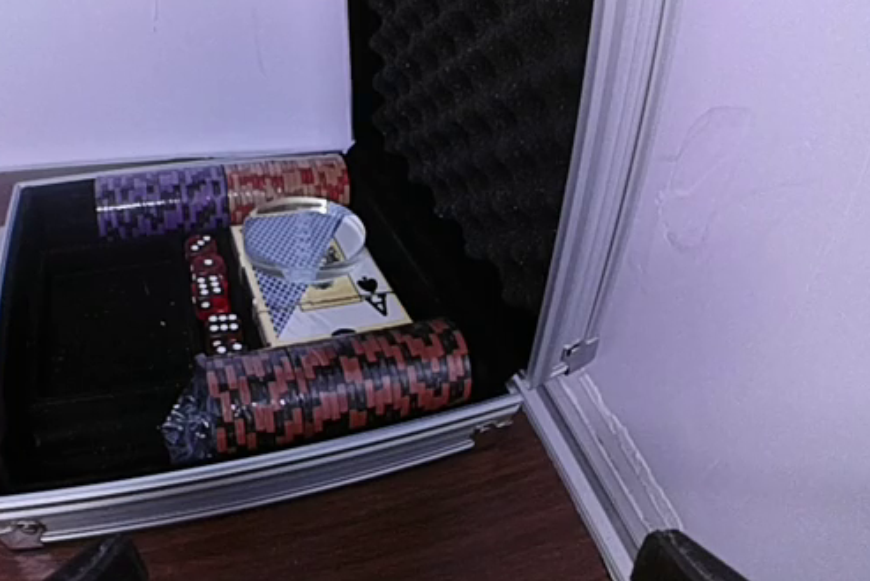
If the left half of the photo were blacked out, could you still see the part of the silver-and-black case at (251,484)? No.
Would the silver-and-black case at (251,484) appear on the right or left if this photo were shown unmirrored? Left.
